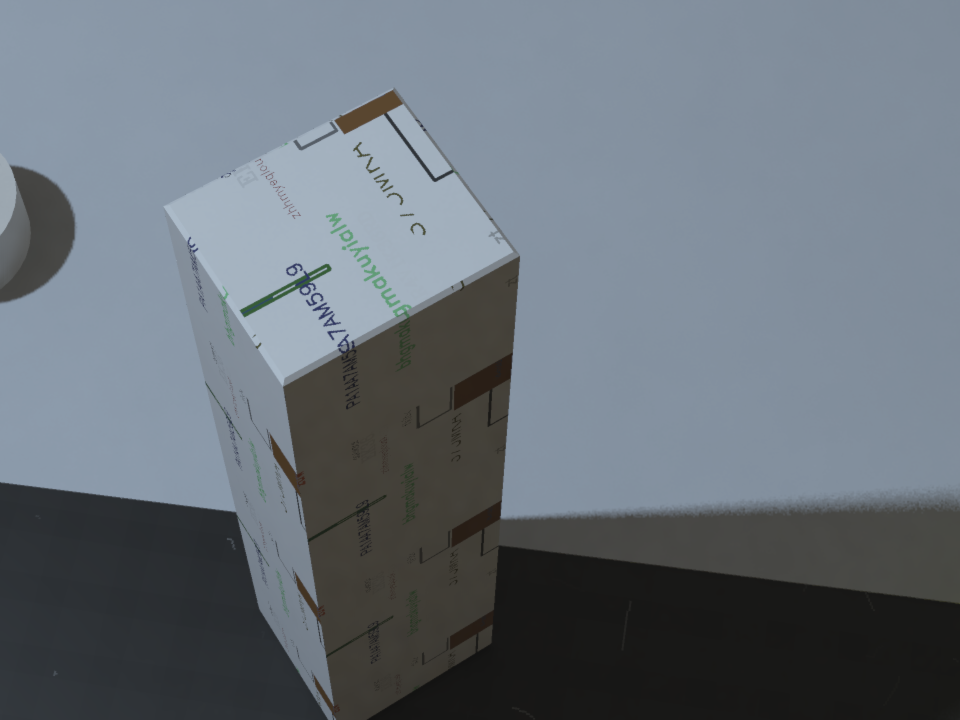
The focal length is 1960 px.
How far does the point at <914, 348> sit from the box near <358, 395>? Roughly is fine. Write numbers in words. twenty-five centimetres
Is distance camera to the point at <274, 179> smaller than 53 centimetres? Reply YES or NO. YES
In this picture, how far from the camera is the point at <411, 625>? Roughly is fine. Write numbers in words. forty-four centimetres
Can you estimate how far the point at <274, 179> is from the point at <411, 625>? Roughly is fine. Write numbers in words. fifteen centimetres
Depth estimate for the box near <358, 395>, please. Roughly is fine. Write numbers in words. thirty-two centimetres
